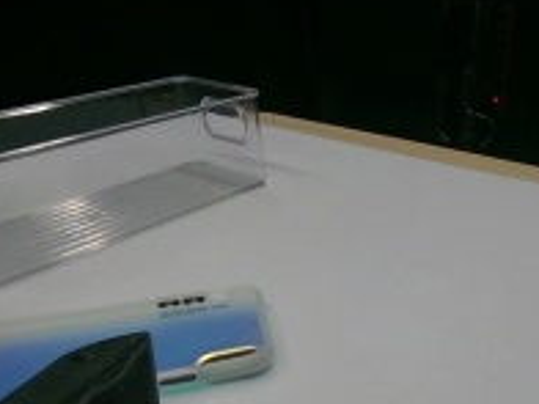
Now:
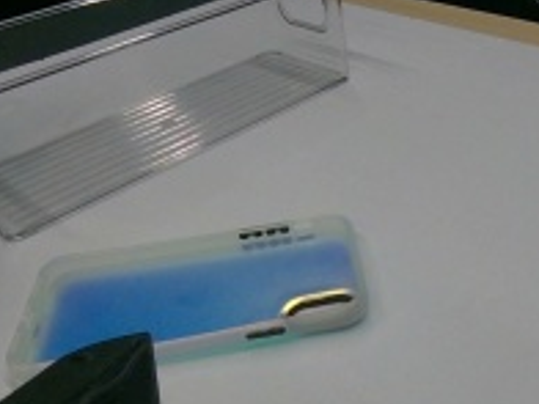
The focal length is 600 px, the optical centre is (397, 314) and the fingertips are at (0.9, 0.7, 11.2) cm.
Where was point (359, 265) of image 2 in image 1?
[267, 327]
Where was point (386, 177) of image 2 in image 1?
[295, 258]
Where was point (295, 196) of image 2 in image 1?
[210, 274]
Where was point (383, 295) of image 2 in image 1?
[289, 350]
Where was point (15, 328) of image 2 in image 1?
out of view
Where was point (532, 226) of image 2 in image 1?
[423, 296]
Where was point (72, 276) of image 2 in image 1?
out of view
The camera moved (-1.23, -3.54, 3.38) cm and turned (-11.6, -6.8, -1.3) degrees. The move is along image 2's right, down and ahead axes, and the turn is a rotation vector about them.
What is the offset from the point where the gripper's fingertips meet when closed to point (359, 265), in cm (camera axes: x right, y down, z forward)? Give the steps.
In image 1: (267, 327)
Lens distortion: small
Corrected for the turn = (267, 327) rotated by (11.6, 6.8, 1.3) degrees = (340, 203)
Shift in y = 203 − 265 = -62 px
Pixels from centre = 203 − 314 = -111 px
Depth = (focal length × move down − pixels from centre × move ahead) ÷ shift = (600 × (-3.54) − (-111) × 3.38) ÷ (-62) = (-2124 − (-375.18)) ÷ (-62) = -1748.82 ÷ (-62) = 28.2 cm
Right of the camera = (x − centre x) × depth ÷ focal length = (359 − 397) × 28.2 ÷ 600 = -1.8 cm
Down from the camera = (y − centre y) × depth ÷ focal length = (265 − 314) × 28.2 ÷ 600 = -2.3 cm
Offset = (right, down, depth) − fingertips = (-1.8, -2.3, 28.2) − (0.9, 0.7, 11.2) = (-2.7, -3.0, 17.0) cm
Would closing now pinch that exact spot? no
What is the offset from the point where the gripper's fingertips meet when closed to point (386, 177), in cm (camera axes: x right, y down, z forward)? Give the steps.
In image 1: (295, 258)
Lens distortion: small
Corrected for the turn = (295, 258) rotated by (11.6, 6.8, 1.3) degrees = (367, 131)
Shift in y = 131 − 177 = -46 px
Pixels from centre = 131 − 314 = -183 px
Depth = (focal length × move down − pixels from centre × move ahead) ÷ shift = (600 × (-3.54) − (-183) × 3.38) ÷ (-46) = (-2124 − (-618.54)) ÷ (-46) = -1505.46 ÷ (-46) = 32.7 cm
Right of the camera = (x − centre x) × depth ÷ focal length = (386 − 397) × 32.7 ÷ 600 = -0.6 cm
Down from the camera = (y − centre y) × depth ÷ focal length = (177 − 314) × 32.7 ÷ 600 = -7.5 cm
Offset = (right, down, depth) − fingertips = (-0.6, -7.5, 32.7) − (0.9, 0.7, 11.2) = (-1.5, -8.2, 21.5) cm
Would closing now pinch that exact spot? no
